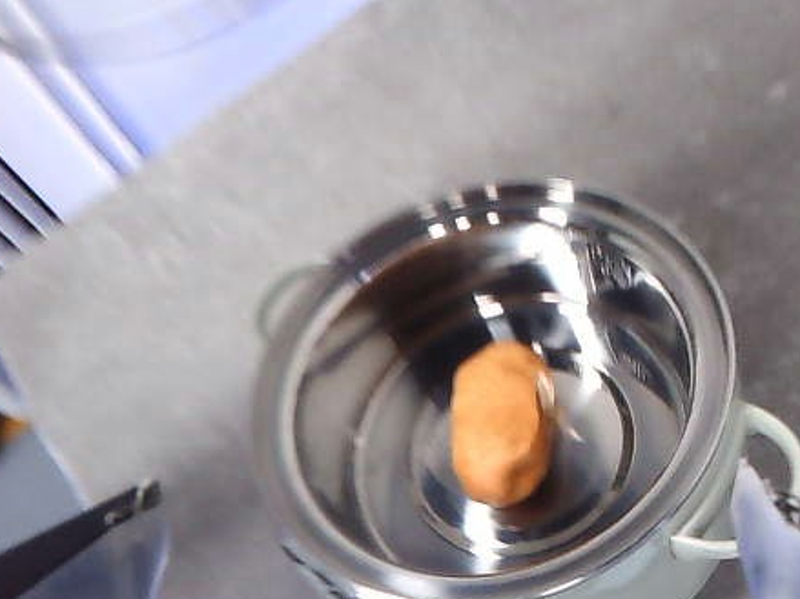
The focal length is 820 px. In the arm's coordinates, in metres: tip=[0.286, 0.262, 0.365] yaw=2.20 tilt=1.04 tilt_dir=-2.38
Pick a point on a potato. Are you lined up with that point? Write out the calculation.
Potato: pixel (502, 423)
Where the gripper would land if it went straight down: below the image
Error right in the image ≈ -0.030 m
Error up in the image ≈ 0.168 m
Image right, in the arm's axes = (cos(yaw), sin(yaw)) = (cos(2.20), sin(2.20)) = (-0.589, 0.808)
Image up, in the arm's axes = (-sin(yaw), cos(yaw)) = (-0.808, -0.589)
Move = error right × image right + error up × image up = -0.030 × (-0.589, 0.808) + 0.168 × (-0.808, -0.589) = (-0.118, -0.123) m
New position = tip + move = (0.286, 0.262) + (-0.118, -0.123) = (0.168, 0.139) m
Distance to move = √((-0.118)² + (-0.123)²) = 0.170 m
Lined up (within 0.02 m)? 0.170 ≥ 0.02, so no
